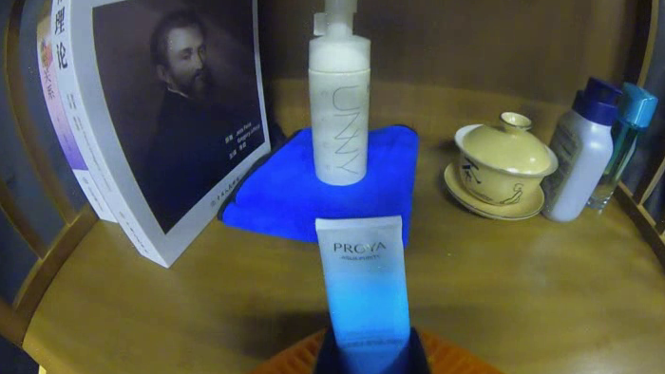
Which is the closer of the two, pixel column 265, row 353 or pixel column 187, row 166?
=> pixel column 265, row 353
Quick one: depth of pixel column 511, row 186?
=> 193 mm
Pixel column 154, row 331 to pixel column 426, row 27, how far?
=> 348 mm
how far away is pixel column 426, row 27 from the camera in this shot
=> 244 mm
What's the depth to pixel column 365, row 181?
=> 242 mm
Between pixel column 528, row 279 and pixel column 511, row 186, how far is it?
=> 76 mm
More than 320 mm between the camera and pixel column 528, row 279? True or false?
=> false
